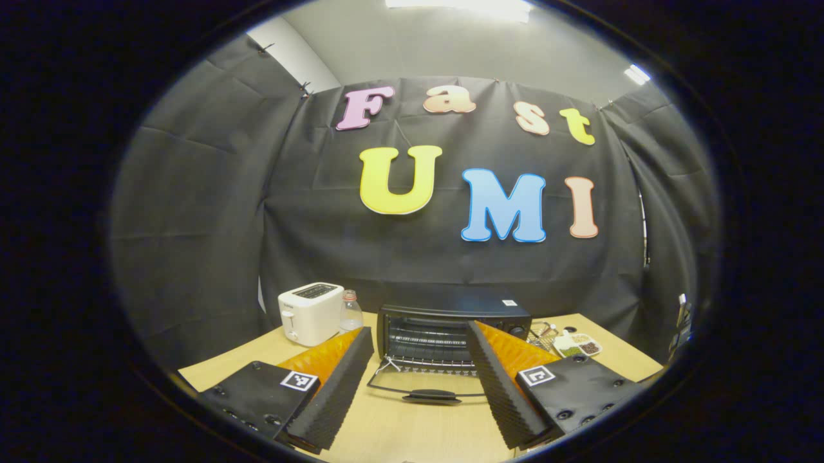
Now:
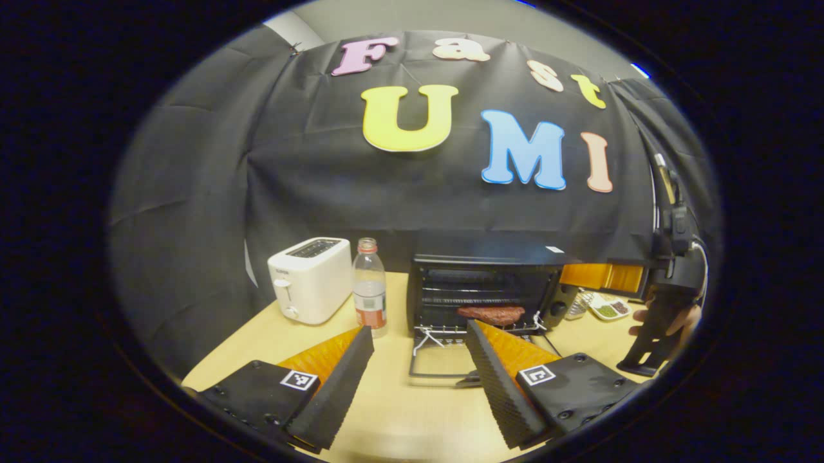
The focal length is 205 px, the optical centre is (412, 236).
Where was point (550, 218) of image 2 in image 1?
[528, 268]
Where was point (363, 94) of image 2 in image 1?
[361, 154]
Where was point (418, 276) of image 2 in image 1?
[385, 319]
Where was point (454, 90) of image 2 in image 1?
[439, 150]
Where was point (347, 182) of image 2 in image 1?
[347, 237]
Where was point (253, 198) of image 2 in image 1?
[268, 240]
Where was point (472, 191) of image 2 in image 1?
[453, 248]
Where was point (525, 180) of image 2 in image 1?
[503, 236]
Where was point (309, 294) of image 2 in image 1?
[308, 324]
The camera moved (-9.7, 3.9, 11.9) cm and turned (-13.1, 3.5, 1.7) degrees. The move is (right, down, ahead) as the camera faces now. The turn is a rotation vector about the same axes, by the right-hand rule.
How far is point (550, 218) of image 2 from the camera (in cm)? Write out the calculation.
Same point in image 1: (528, 268)
Lens distortion: too large to triangulate
Depth: about 65.1 cm
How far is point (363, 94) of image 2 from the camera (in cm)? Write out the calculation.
Same point in image 1: (361, 154)
Lens distortion: too large to triangulate
Depth: about 58.0 cm
